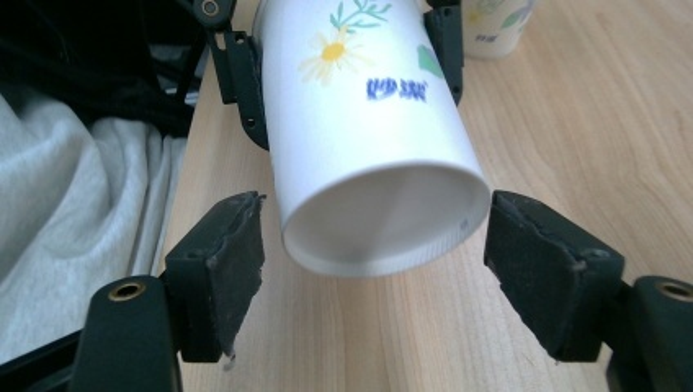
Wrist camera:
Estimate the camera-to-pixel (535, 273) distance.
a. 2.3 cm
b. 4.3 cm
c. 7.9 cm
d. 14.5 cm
c
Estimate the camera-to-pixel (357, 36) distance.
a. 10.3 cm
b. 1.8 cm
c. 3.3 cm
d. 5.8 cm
a
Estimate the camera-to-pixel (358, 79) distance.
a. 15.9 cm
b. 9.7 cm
b
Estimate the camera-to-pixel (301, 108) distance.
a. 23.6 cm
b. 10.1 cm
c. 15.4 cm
b
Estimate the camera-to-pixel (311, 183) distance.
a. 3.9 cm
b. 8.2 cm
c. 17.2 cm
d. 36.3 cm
b
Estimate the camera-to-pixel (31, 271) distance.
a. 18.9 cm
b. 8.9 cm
a
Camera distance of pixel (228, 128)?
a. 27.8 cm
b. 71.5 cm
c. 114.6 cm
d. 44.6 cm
a
